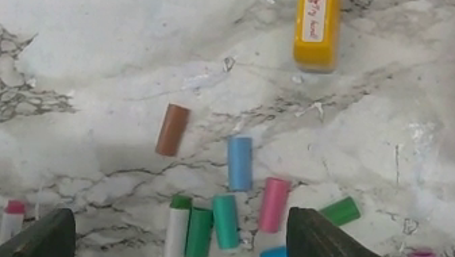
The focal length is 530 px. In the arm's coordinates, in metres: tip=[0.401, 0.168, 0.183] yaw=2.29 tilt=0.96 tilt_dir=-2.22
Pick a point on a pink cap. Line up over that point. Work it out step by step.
Pink cap: at (276, 194)
Going straight down, the gripper lands at: (265, 198)
Offset right in the image ≈ 0.007 m
Offset up in the image ≈ 0.002 m
Image right, in the arm's axes = (cos(yaw), sin(yaw)) = (cos(2.29), sin(2.29)) = (-0.659, 0.752)
Image up, in the arm's axes = (-sin(yaw), cos(yaw)) = (-0.752, -0.659)
Move = offset right * image right + offset up * image up = 0.007 * (-0.659, 0.752) + 0.002 * (-0.752, -0.659) = (-0.006, 0.004) m
Goal = tip + move = (0.401, 0.168) + (-0.006, 0.004) = (0.395, 0.172) m
Distance to move = sqrt((-0.006)^2 + 0.004^2) = 0.007 m
Lined up before moving (within 0.02 m)? 0.007 < 0.02, so yes
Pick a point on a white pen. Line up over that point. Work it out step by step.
White pen: at (180, 207)
Going straight down, the gripper lands at: (265, 198)
Offset right in the image ≈ -0.052 m
Offset up in the image ≈ -0.006 m
Image right, in the arm's axes = (cos(yaw), sin(yaw)) = (cos(2.29), sin(2.29)) = (-0.659, 0.752)
Image up, in the arm's axes = (-sin(yaw), cos(yaw)) = (-0.752, -0.659)
Move = offset right * image right + offset up * image up = -0.052 * (-0.659, 0.752) + (-0.006) * (-0.752, -0.659) = (0.039, -0.035) m
Goal = tip + move = (0.401, 0.168) + (0.039, -0.035) = (0.440, 0.133) m
Distance to move = sqrt(0.039^2 + (-0.035)^2) = 0.052 m
Lined up before moving (within 0.02 m)? 0.052 >= 0.02, so no
